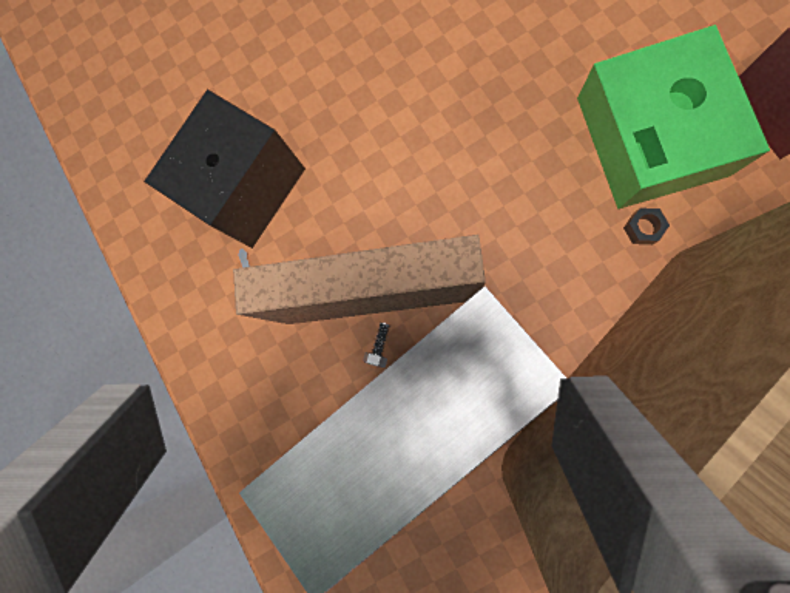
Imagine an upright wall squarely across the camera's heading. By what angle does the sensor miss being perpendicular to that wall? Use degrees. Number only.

10

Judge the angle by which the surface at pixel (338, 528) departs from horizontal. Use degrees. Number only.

0

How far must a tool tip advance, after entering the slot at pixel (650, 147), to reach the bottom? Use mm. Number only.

19

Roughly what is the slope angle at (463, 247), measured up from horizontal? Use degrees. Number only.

0

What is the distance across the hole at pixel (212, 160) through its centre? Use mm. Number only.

8

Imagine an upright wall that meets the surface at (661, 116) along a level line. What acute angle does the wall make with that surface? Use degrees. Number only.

90

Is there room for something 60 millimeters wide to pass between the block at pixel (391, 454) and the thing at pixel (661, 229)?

Yes

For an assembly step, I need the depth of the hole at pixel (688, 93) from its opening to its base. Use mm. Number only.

14

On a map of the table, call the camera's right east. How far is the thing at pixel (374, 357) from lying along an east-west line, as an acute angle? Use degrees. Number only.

74

